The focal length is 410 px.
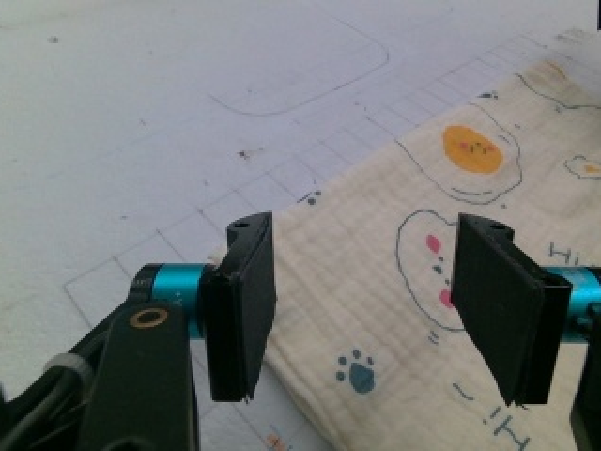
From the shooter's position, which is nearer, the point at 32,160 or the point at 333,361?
the point at 333,361

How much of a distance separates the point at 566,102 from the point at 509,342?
0.928 feet

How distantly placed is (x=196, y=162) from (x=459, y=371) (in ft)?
0.492

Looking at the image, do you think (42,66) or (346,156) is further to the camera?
(42,66)

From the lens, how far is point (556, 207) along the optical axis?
212 millimetres

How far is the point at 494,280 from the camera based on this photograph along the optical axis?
0.083 meters

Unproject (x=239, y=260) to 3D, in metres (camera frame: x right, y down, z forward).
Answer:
(-0.012, 0.007, 0.081)

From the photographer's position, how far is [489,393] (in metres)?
0.140

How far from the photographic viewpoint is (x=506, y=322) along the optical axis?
0.078m

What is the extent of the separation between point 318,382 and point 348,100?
6.99 inches

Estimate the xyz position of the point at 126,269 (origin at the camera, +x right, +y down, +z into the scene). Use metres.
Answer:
(-0.067, 0.017, 0.163)

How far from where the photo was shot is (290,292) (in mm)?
159

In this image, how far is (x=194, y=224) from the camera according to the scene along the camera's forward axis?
18.0 cm

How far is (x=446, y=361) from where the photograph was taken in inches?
5.75

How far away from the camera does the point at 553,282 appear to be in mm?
69

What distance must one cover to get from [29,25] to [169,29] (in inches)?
3.34

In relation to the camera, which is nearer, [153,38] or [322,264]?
[322,264]
